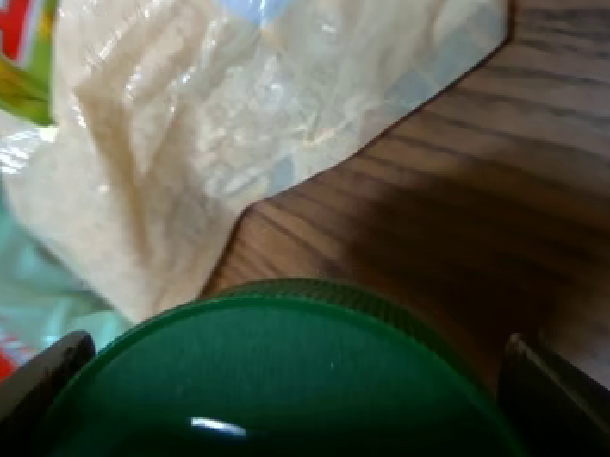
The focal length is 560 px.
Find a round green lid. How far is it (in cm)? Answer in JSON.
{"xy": [288, 376], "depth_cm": 7.2}
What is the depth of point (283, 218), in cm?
17.5
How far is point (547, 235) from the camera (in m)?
0.126
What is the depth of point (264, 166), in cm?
15.7
